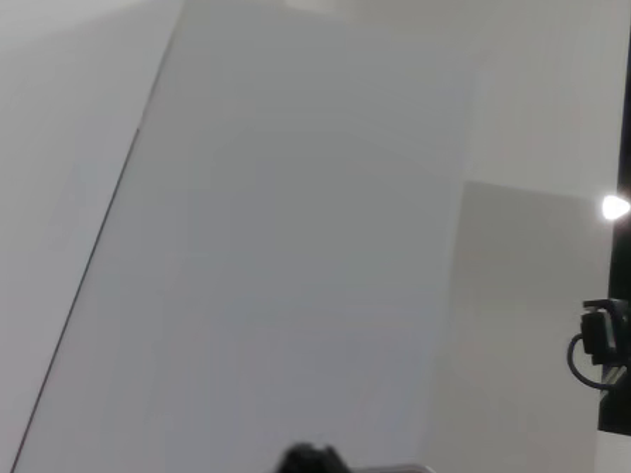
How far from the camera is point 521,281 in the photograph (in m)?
2.081

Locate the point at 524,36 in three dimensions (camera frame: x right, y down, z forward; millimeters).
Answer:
(580, -557, 2381)

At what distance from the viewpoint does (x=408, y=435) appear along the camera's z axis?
86.3 centimetres

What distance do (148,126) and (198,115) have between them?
0.059m

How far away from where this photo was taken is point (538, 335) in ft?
6.635

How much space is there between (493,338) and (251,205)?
1189 mm

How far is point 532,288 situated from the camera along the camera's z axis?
6.803 feet

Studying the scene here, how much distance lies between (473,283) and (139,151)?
125.0cm

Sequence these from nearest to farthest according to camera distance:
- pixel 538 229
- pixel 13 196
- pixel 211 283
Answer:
pixel 13 196 → pixel 211 283 → pixel 538 229

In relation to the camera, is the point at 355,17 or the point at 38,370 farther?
the point at 355,17

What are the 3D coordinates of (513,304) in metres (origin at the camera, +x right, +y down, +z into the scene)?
(0.475, 0.163, 2.058)

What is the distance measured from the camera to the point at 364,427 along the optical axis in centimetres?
86.7

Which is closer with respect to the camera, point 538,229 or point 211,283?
point 211,283

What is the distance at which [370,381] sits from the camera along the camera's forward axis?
2.919ft

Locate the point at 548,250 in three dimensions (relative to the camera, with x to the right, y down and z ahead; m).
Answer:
(0.575, 0.035, 2.113)

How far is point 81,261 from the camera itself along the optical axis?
0.933 m

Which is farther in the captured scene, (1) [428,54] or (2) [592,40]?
(2) [592,40]

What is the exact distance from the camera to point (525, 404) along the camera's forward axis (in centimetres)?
195.2

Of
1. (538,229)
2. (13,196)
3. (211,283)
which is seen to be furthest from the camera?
(538,229)

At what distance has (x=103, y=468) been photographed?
85.5 centimetres

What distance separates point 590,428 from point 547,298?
320 millimetres

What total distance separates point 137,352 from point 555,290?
4.567 feet

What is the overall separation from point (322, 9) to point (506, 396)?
3.239ft
